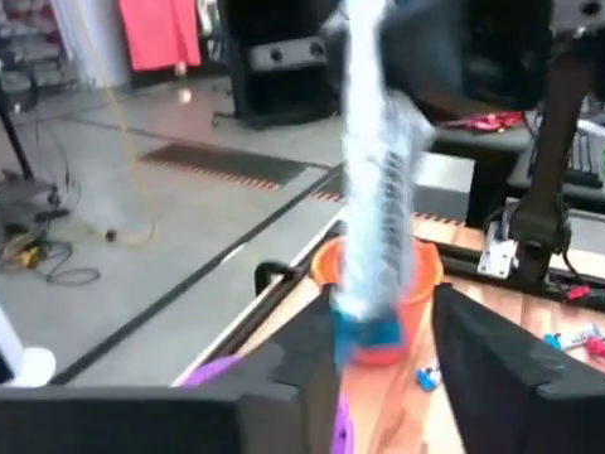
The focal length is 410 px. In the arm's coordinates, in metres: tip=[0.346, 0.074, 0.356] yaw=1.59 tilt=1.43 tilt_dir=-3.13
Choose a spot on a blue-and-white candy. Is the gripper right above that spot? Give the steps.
Blue-and-white candy: at (374, 189)
Spot straight below the gripper: (390, 302)
Error right in the picture ≈ -0.006 m
Error up in the picture ≈ 0.002 m
Picture right, in the arm's axes = (cos(yaw), sin(yaw)) = (cos(1.59), sin(1.59)) = (-0.019, 1.000)
Picture up, in the arm's axes = (-sin(yaw), cos(yaw)) = (-1.000, -0.019)
Move = error right × picture right + error up × picture up = -0.006 × (-0.019, 1.000) + 0.002 × (-1.000, -0.019) = (-0.002, -0.006) m
Goal = tip + move = (0.346, 0.074) + (-0.002, -0.006) = (0.344, 0.068) m
Length of the move = √((-0.002)² + (-0.006)²) = 0.006 m
Lined up (within 0.02 m)? 0.006 < 0.02, so yes
